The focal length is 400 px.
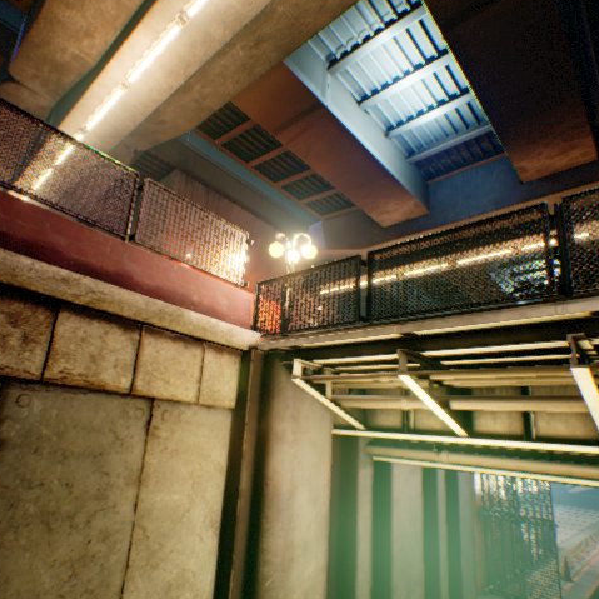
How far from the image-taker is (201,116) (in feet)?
38.0

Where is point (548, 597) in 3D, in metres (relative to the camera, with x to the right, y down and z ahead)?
(7.61, 9.24, 12.67)

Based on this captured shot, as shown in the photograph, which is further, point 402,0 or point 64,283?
point 402,0

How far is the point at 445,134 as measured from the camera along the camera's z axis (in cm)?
1554

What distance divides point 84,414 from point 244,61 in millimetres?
8897

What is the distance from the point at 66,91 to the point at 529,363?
1355 centimetres

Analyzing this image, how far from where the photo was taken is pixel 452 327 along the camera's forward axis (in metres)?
5.26

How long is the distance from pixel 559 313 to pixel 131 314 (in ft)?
17.3

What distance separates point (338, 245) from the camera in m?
20.0

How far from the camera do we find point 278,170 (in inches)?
714

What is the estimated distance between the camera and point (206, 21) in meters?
8.35

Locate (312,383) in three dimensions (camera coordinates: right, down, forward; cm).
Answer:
(20, 160, 750)

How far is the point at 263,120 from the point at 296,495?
10.9 m

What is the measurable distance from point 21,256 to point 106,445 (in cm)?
268

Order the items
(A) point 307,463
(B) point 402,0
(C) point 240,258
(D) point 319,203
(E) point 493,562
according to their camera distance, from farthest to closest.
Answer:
(D) point 319,203
(E) point 493,562
(B) point 402,0
(C) point 240,258
(A) point 307,463

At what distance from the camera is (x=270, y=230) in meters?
21.3

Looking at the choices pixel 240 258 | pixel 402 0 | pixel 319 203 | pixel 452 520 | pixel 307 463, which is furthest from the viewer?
pixel 319 203

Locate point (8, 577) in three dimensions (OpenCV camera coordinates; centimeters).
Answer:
(-327, 312, 402)

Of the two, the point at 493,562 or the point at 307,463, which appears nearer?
the point at 307,463

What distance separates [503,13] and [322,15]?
13.6ft

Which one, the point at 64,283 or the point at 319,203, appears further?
the point at 319,203

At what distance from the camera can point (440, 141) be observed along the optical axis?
51.7ft

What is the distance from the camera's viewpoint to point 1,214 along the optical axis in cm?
480
